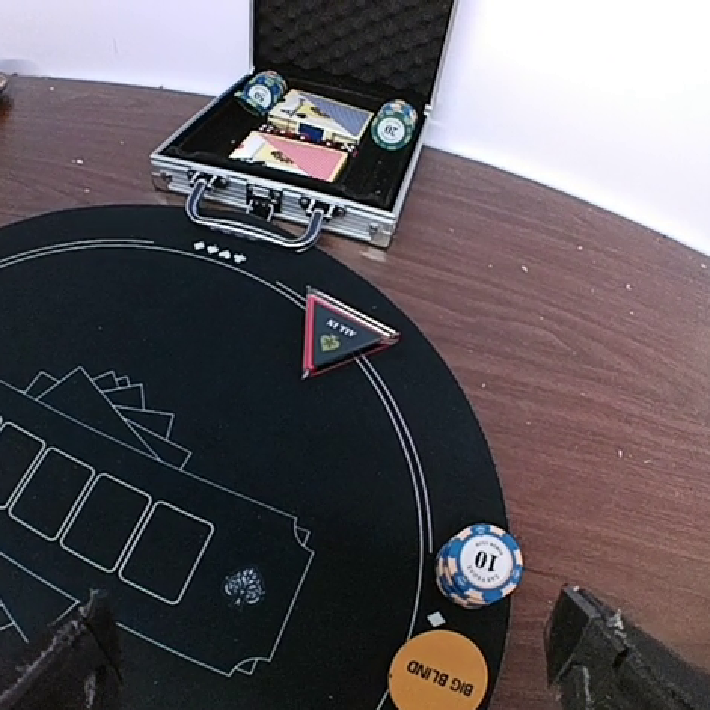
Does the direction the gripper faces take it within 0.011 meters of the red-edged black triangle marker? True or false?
False.

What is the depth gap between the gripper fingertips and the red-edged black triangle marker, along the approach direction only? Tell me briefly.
Close to 0.236 meters.

